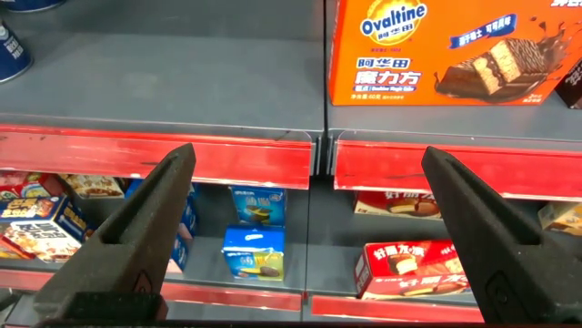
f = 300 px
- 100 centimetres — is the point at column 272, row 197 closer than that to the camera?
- Yes.
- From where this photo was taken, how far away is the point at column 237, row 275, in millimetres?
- 547 millimetres.
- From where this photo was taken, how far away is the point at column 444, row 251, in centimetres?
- 48.0 centimetres.
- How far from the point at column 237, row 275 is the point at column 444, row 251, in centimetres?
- 35.8 centimetres.
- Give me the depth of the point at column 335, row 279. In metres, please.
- 0.566 metres.
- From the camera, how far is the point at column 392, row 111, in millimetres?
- 242 millimetres.
